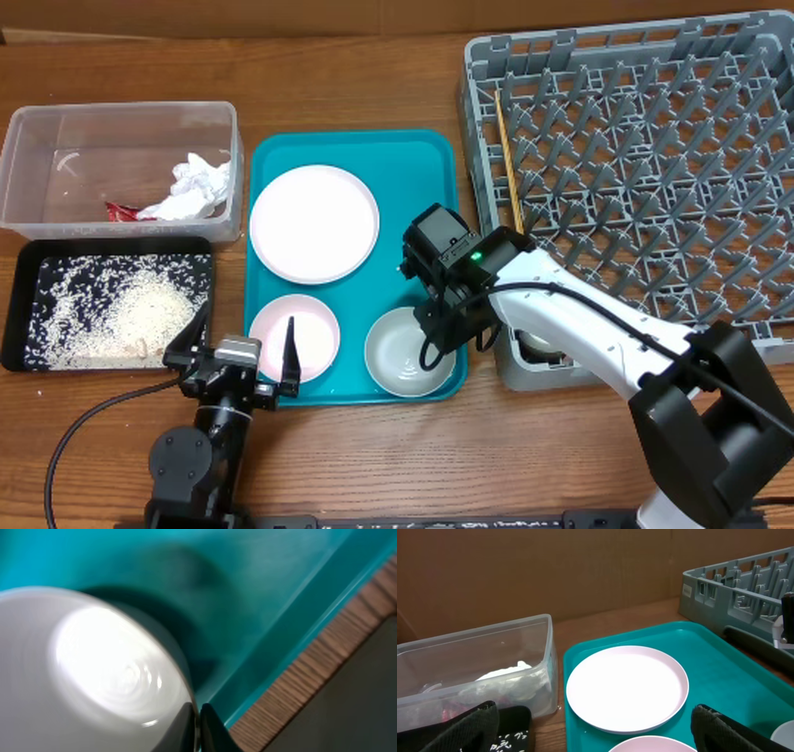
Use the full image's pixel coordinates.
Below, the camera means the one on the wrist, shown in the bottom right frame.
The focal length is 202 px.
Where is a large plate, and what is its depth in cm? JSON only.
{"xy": [627, 686], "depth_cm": 32.8}
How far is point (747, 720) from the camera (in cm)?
24.9
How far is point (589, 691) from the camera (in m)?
0.328
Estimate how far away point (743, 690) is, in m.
0.287
